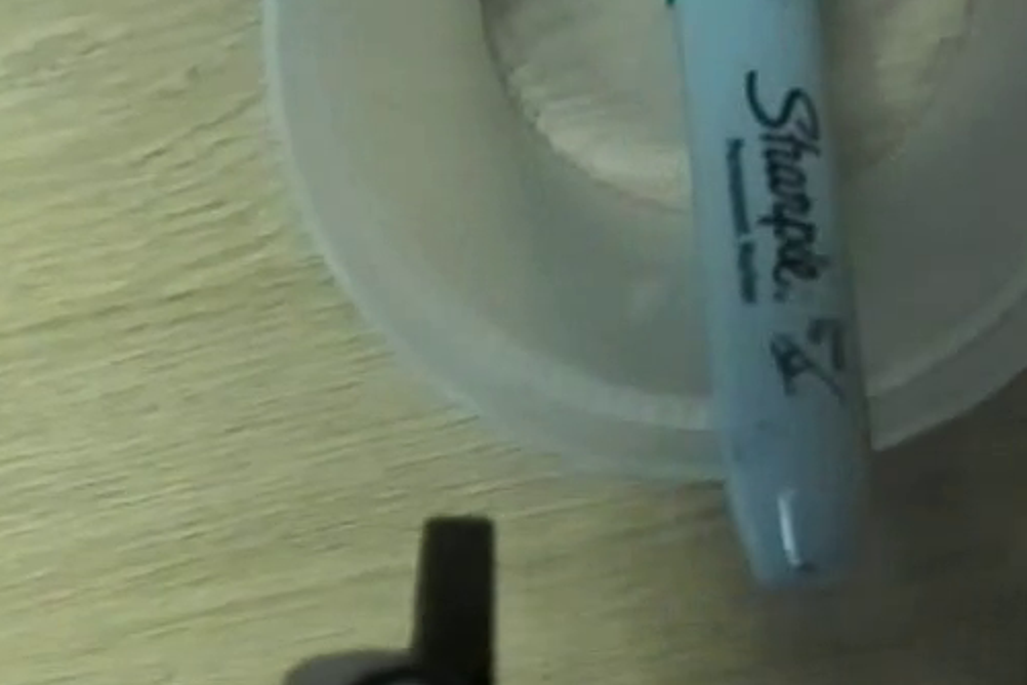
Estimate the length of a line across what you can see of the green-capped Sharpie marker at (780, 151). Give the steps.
Physical size ≈ 2.1 cm
Opposite edges: (691, 161), (835, 145)
Apparent size = √((835 - 691)² + (161 - 145)²) = 145 px
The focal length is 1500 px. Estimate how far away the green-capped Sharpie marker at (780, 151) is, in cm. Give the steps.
Depth = focal length × physical size / apparent size = 1500 × 2.1 / 145 = 21.7 cm
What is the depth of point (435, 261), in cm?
21.6
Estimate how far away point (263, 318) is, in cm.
30.4
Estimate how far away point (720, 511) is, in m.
0.305
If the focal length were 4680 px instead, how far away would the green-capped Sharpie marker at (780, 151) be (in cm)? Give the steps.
Depth = focal length × physical size / apparent size = 4680 × 2.1 / 145 = 67.8 cm
